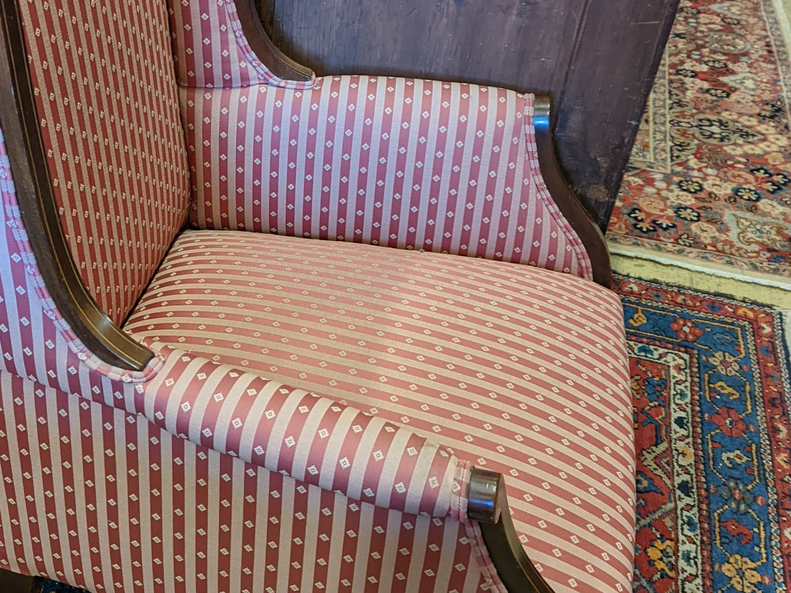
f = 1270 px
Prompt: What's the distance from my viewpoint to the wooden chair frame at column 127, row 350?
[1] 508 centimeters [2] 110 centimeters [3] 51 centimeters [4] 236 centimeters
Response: [2]

